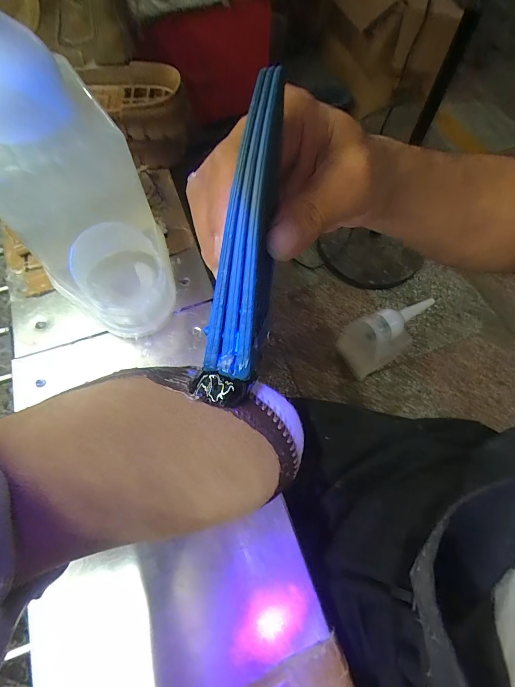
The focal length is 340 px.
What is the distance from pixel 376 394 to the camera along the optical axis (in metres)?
1.083

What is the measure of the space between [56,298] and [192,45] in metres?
1.150

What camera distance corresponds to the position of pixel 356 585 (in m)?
0.314

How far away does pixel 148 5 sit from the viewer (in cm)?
96.8

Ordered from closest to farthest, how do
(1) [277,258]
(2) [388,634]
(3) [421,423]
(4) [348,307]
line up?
(1) [277,258] → (2) [388,634] → (3) [421,423] → (4) [348,307]

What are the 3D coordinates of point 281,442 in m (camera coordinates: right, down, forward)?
(0.011, 0.047, 0.162)

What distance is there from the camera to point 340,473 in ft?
1.442

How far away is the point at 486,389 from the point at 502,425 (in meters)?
0.117

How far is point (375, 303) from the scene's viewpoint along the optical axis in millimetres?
1193

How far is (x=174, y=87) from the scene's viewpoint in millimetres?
473

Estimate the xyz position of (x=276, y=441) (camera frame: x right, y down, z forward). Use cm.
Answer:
(0.9, 4.6, 16.1)

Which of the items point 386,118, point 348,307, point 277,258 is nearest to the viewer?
point 277,258

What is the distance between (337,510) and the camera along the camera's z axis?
392mm

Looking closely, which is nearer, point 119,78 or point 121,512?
point 121,512

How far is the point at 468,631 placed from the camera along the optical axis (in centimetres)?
21.1

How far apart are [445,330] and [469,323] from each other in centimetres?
8.0

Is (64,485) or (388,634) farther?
(388,634)

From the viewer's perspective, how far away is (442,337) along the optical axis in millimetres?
1151

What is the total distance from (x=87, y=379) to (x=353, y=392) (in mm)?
867

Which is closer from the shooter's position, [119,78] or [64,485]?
[64,485]

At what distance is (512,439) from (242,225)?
215mm

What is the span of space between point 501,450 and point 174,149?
53.0 cm

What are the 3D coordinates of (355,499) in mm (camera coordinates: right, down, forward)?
(110, 177, 387)
